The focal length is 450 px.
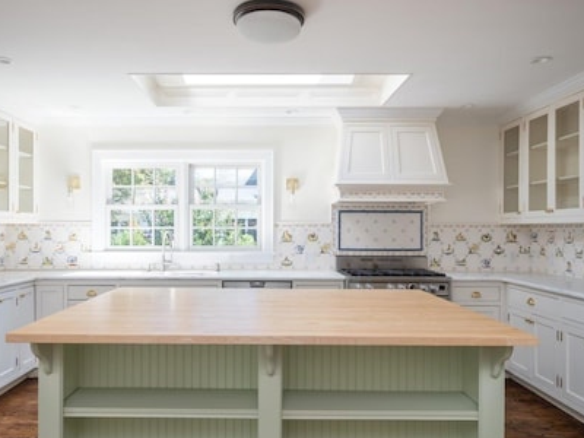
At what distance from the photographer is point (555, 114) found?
3.72 metres

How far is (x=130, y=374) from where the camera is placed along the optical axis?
6.57 ft

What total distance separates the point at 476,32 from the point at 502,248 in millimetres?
2668

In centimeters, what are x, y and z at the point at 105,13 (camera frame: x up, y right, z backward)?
(104, -95, -223)

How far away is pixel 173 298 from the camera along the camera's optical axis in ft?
7.77

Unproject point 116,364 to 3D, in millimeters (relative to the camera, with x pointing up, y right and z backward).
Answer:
(-673, -817, -2004)

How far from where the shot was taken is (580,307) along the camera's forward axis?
305 cm

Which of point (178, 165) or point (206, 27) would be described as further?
point (178, 165)

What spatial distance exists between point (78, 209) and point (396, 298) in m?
3.42

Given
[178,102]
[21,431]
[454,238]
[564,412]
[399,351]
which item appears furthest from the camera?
[454,238]

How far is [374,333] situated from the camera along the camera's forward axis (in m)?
1.68

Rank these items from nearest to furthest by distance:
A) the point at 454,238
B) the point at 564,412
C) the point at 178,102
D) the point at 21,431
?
1. the point at 21,431
2. the point at 564,412
3. the point at 178,102
4. the point at 454,238

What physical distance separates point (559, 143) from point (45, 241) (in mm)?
4725

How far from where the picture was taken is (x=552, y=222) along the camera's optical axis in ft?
12.3

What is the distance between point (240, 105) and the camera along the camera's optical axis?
3912mm

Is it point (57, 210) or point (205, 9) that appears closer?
point (205, 9)

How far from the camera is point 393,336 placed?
5.45 feet

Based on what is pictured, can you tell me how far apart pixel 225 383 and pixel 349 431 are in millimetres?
601

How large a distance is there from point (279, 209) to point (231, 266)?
29.9 inches

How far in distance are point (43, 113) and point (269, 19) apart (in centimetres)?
296

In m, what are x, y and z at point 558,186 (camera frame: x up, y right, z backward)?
(0.25, 2.09, -3.70)

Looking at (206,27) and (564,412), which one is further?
(564,412)

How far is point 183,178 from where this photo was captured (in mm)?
4548
